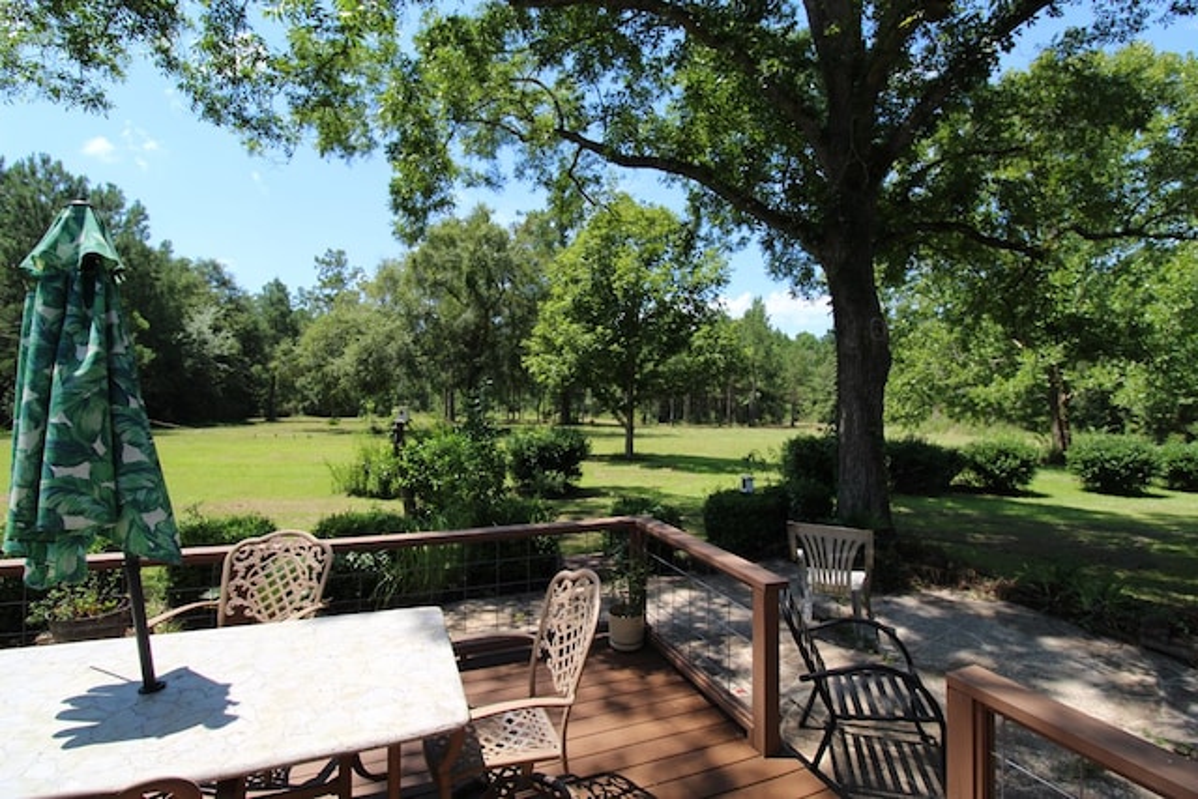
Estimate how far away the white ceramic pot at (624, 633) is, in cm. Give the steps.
Endpoints: (625, 615), (625, 652)
Physical span ~ 25.7 cm
Span in the image = 652 - 615 = 37 px
Focal length ~ 610 px
Depth = focal length * physical span / span in the image = 610 * 25.7 / 37 = 423.7 cm
